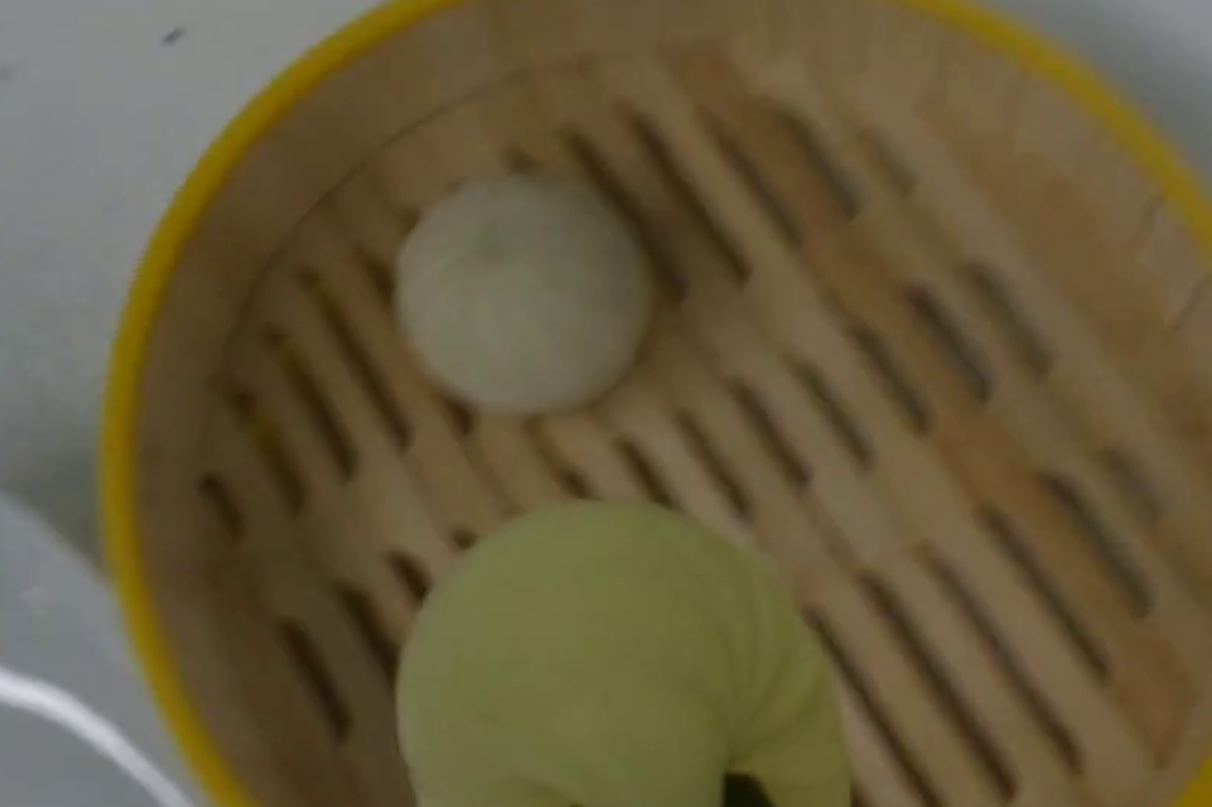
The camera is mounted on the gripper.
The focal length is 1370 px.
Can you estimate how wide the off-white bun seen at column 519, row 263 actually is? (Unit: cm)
The off-white bun seen at column 519, row 263: about 5 cm.
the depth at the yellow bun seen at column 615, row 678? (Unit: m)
About 0.10 m.
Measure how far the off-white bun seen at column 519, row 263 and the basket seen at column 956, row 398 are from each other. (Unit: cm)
Approximately 10 cm.
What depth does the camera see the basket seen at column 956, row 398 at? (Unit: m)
Estimated at 0.29 m.
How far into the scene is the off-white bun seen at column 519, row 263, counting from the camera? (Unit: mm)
That's 271 mm.
